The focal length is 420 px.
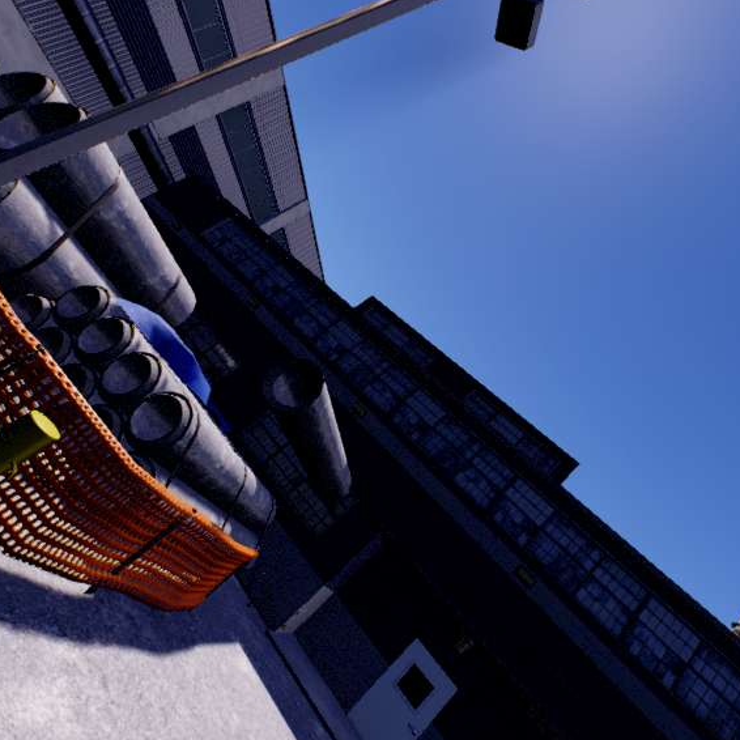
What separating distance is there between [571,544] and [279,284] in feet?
41.9

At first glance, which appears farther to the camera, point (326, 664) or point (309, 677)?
point (326, 664)

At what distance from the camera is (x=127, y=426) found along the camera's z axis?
21.3 feet

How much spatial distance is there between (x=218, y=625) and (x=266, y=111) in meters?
25.0

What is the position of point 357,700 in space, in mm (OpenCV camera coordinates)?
(-316, 8424, 10591)

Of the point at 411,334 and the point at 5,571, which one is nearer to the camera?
the point at 5,571

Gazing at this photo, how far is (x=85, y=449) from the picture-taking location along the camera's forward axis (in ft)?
12.6

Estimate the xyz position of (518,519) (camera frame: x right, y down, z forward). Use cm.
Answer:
(391, 395, 1099)

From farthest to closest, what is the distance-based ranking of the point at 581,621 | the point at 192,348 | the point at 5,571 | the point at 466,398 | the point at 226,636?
the point at 466,398 → the point at 192,348 → the point at 581,621 → the point at 226,636 → the point at 5,571

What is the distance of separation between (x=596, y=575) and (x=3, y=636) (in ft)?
37.2

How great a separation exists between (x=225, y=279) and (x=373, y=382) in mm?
7356

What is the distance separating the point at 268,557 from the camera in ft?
35.0

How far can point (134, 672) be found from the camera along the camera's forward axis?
13.6 ft

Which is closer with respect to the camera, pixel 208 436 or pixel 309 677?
pixel 208 436

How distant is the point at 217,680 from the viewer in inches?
222

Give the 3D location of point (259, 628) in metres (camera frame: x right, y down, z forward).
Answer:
(-2.45, 5.74, 9.23)

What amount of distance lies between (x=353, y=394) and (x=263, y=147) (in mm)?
18806

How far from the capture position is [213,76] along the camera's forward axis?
15.0ft

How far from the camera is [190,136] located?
847 inches

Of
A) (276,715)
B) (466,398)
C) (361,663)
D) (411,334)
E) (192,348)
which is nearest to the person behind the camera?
(276,715)

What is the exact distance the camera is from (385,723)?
10.3m

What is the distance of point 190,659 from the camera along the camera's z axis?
211 inches

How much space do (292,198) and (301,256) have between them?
193 inches
